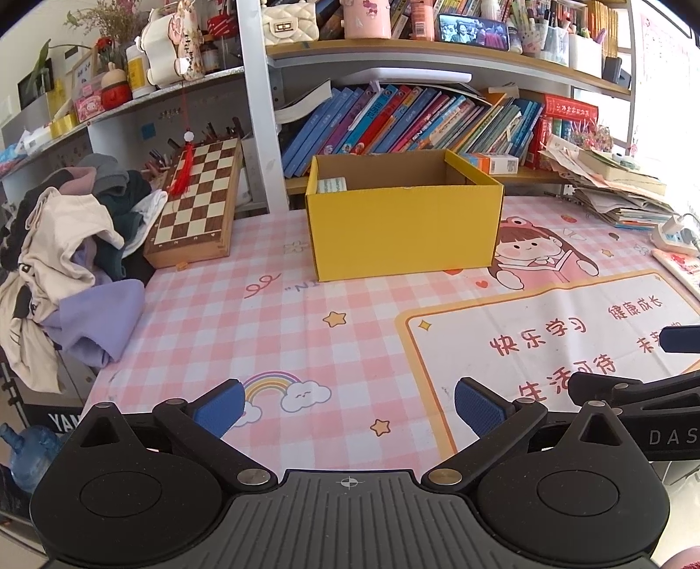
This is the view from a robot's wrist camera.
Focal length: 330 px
### How far is the surface at (x=385, y=317) to the pink checked desk mat at pixel (x=271, y=333)? Answer in cm.
12.4 centimetres

### How far is the surface at (x=430, y=250) to the surface at (x=259, y=324)? Answer in cm.
22.5 centimetres

### How far is the surface at (x=513, y=65) to the surface at (x=619, y=368)? Answer in cm.
71.4 centimetres

### How far is the surface at (x=423, y=416) to the surface at (x=531, y=53)? Answer in cm.
73.8 centimetres

### From the camera, how far is the pink checked desk mat at pixel (x=271, y=333)? Answer in cm.
34.6 centimetres

### Of the two, the surface at (x=531, y=53) and the surface at (x=513, y=65), which one is farther back?
the surface at (x=513, y=65)

### How much further away from here is the surface at (x=385, y=317) than the surface at (x=423, y=416)? Answer in cm.
9.9 centimetres

### Looking at this photo, what's the depth of the surface at (x=619, y=368)? Answer in cm.
25.7 centimetres

